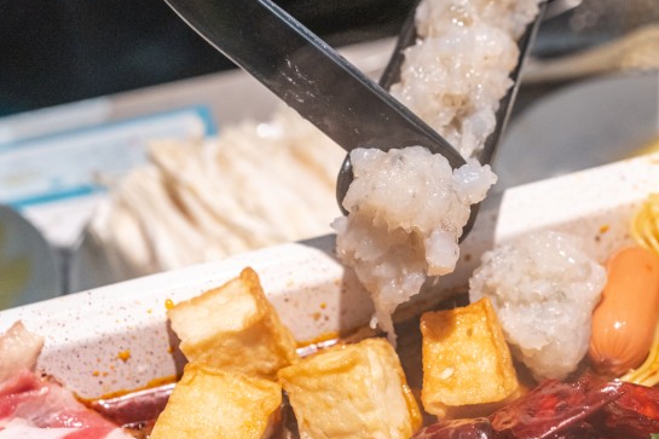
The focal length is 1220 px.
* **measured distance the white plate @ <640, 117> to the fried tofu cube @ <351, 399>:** 240 millimetres.
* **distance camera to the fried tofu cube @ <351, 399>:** 323 millimetres.
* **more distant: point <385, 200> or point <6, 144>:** Point <6, 144>.
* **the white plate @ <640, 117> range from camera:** 522 millimetres.
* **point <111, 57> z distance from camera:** 567 millimetres.
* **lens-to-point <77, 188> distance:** 501 millimetres.
